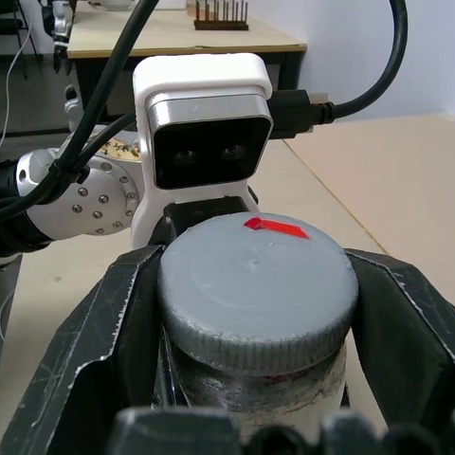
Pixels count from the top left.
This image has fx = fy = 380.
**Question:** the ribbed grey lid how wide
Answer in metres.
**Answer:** Approx. 0.044 metres

